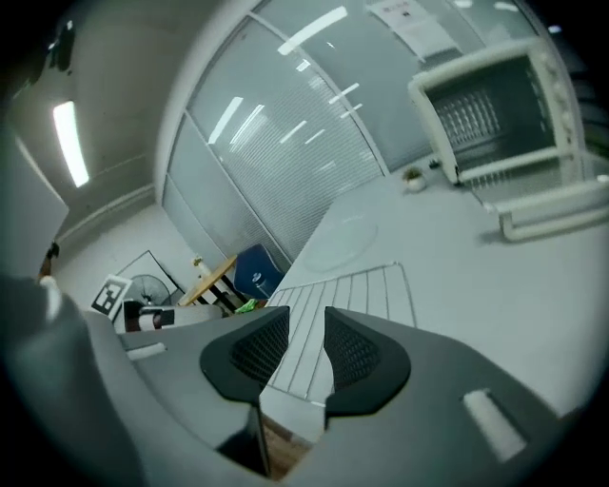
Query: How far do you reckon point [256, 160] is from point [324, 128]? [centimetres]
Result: The distance is about 55.7 cm.
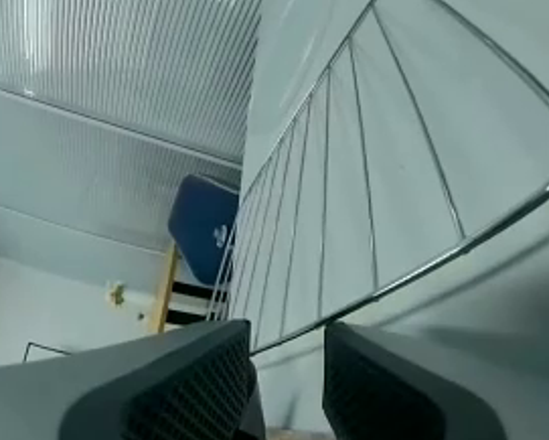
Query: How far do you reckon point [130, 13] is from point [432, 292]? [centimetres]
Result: The distance is about 110.1 cm.
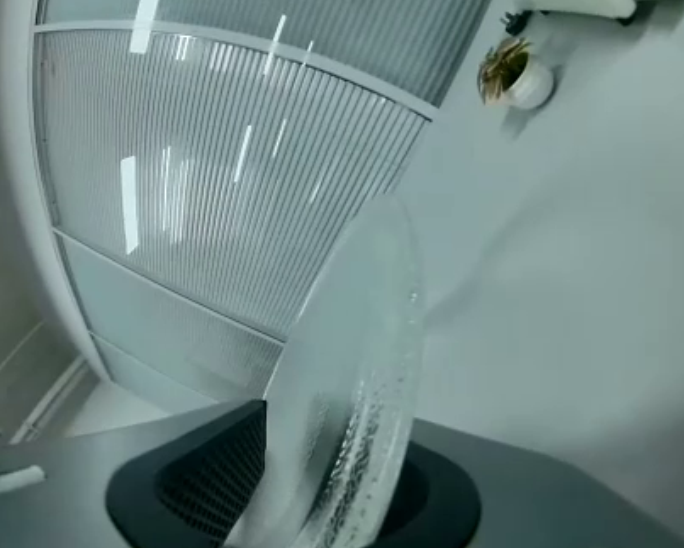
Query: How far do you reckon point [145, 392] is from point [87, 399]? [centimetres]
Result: The distance is about 91.6 cm.
